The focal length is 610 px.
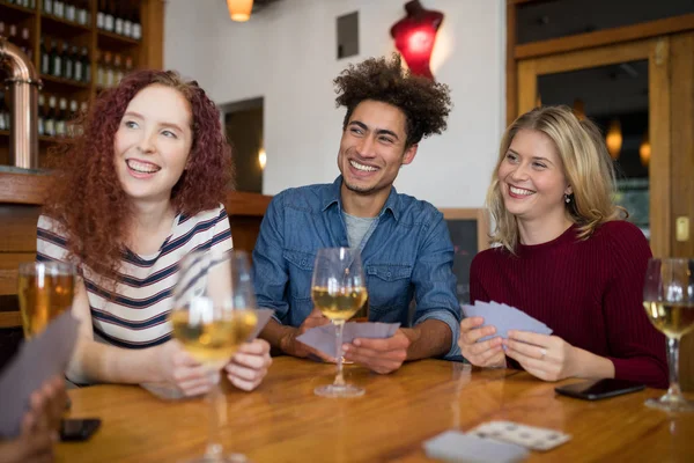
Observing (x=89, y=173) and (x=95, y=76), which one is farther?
(x=95, y=76)

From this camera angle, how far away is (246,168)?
754cm

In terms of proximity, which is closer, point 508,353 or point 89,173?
point 508,353

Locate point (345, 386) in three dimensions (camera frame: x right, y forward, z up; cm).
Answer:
(0, 103, -26)

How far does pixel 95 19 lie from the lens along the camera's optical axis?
4496 millimetres

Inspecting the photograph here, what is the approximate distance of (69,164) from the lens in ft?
4.75

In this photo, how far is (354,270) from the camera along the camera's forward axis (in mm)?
1004

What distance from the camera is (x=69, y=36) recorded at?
4.57 m

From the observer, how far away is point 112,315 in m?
1.37

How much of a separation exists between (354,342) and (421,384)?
0.47 ft

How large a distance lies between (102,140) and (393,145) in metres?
0.90

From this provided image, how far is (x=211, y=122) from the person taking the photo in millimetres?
1560

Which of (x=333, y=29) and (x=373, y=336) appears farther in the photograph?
(x=333, y=29)

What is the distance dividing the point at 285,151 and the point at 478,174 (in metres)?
1.65

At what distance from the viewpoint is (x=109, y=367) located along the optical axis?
1.03 m

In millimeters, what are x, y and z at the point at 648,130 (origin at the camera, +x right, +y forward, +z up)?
(1646, 3354, 553)

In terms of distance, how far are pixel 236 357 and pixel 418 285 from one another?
95cm

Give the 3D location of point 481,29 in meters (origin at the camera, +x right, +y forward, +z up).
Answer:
(0.84, 3.82, 1.25)

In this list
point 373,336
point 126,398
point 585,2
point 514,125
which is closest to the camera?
point 126,398

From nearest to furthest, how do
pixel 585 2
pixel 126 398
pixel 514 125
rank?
pixel 126 398 < pixel 514 125 < pixel 585 2

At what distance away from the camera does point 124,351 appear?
1.03 m

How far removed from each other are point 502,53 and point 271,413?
11.1 ft

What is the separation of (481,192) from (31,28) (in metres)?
3.23
